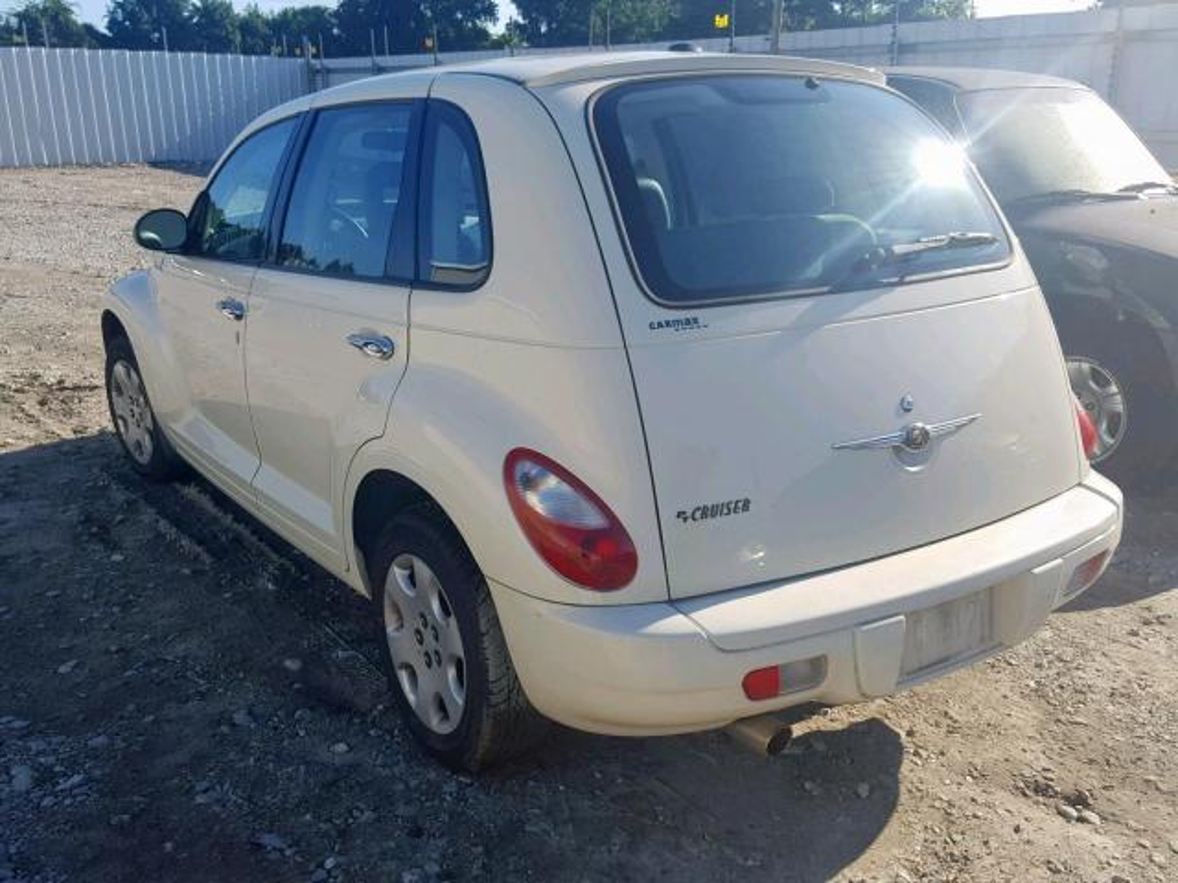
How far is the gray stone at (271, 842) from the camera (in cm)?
294.5
